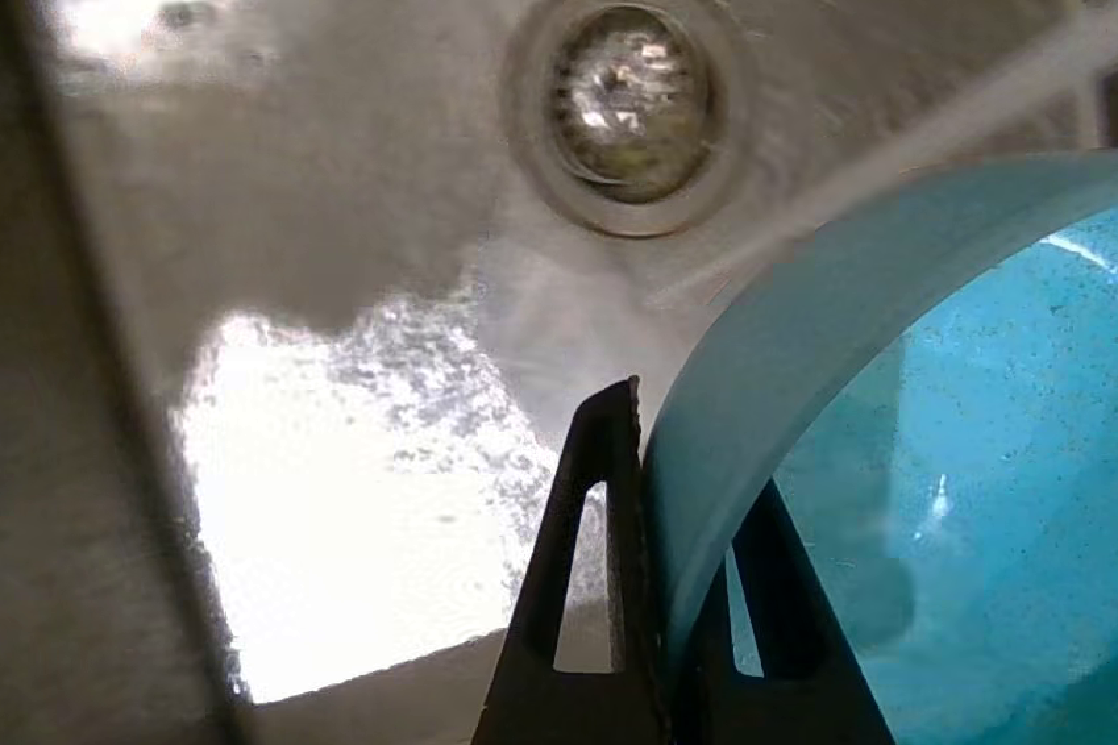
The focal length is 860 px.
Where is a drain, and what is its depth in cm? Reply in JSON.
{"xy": [630, 69], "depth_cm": 38.2}
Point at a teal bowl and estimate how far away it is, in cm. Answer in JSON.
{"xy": [1056, 381], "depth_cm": 13.7}
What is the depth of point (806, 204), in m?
0.407
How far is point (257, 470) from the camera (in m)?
0.364
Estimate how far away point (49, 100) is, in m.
0.331
